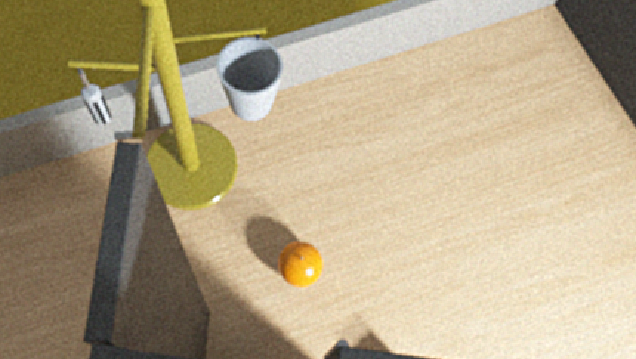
Prompt: How far away from the viewer does the screwdriver at pixel (x=95, y=102) sit?
Response: 72.9 centimetres.

Prompt: At what distance from the camera does the cup at pixel (x=250, y=74) appear?
Response: 69.4 centimetres.

Prompt: Which of these two is further from the camera: point (x=216, y=342), point (x=494, y=36)?
Response: Point (x=494, y=36).

Prompt: camera to point (x=191, y=145) distance pls
Response: 86.2 centimetres.

Prompt: how far away is point (x=345, y=130) from the camera in this shot
Response: 100.6 centimetres.

Prompt: What's the camera's distance to point (x=124, y=73)?
Response: 188.6 centimetres.

Prompt: How far does point (x=139, y=145) lie from the point of view of this shot?
Response: 34.5 centimetres.

Prompt: Give an estimate of the distance between the cup at pixel (x=250, y=74) and the screwdriver at pixel (x=95, y=102).
Response: 19.6 centimetres.

